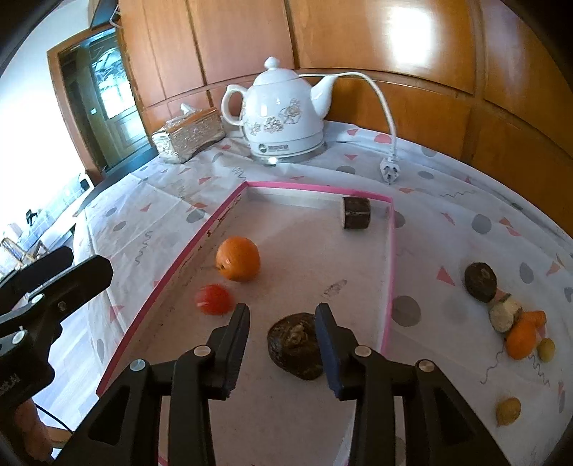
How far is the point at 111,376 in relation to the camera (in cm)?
12.0

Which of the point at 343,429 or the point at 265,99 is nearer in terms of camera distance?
the point at 343,429

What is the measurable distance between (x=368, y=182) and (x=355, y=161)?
0.315 ft

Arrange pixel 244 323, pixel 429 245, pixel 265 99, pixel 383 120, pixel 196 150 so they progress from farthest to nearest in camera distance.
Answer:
pixel 196 150, pixel 383 120, pixel 265 99, pixel 429 245, pixel 244 323

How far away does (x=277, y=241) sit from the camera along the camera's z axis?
23.0 centimetres

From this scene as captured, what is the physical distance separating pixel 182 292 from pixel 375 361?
189mm

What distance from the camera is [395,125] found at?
0.334m

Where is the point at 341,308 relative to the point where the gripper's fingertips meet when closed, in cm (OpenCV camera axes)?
(4.8, 1.1, 4.1)

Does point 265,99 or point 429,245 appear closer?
point 429,245

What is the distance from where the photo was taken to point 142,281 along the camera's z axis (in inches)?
8.81

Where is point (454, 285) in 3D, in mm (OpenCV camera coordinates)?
(171, 35, 165)

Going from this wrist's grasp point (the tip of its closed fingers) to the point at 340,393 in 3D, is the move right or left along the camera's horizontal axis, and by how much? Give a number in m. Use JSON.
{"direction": "right", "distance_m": 0.020}

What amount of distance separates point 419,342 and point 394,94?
1.328ft

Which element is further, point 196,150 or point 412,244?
point 196,150

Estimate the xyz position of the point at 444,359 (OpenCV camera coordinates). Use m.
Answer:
(0.132, 0.088, 0.124)

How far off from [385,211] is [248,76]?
539 millimetres

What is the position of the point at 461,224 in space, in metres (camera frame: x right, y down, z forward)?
(0.229, -0.032, 0.209)

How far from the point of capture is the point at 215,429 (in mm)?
114

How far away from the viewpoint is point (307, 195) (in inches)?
10.06

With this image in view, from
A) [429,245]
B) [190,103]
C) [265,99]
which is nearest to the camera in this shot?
[429,245]

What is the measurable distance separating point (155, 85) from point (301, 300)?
1181 mm

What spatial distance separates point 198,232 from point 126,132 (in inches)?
166.52

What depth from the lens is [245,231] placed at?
9.80 inches

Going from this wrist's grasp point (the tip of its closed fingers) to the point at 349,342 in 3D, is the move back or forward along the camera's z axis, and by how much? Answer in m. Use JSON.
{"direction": "back", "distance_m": 0.046}

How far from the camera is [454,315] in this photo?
0.478 feet

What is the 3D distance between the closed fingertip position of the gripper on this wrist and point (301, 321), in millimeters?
21

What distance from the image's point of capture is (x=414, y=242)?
205 mm
